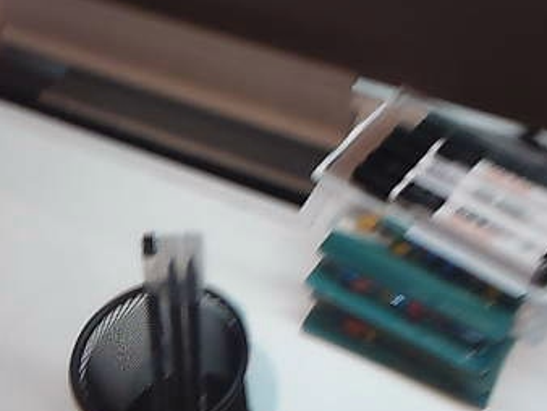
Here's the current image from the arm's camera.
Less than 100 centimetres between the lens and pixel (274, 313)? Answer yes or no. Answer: yes
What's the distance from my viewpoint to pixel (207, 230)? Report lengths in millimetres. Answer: Looks like 557 millimetres.
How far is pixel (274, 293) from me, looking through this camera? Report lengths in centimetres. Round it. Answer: About 52 centimetres.
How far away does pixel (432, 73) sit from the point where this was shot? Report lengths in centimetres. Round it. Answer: 58 centimetres, roughly.
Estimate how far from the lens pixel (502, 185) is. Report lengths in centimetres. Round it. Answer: Depth: 47 centimetres.
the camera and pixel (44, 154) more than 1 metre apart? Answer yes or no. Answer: no
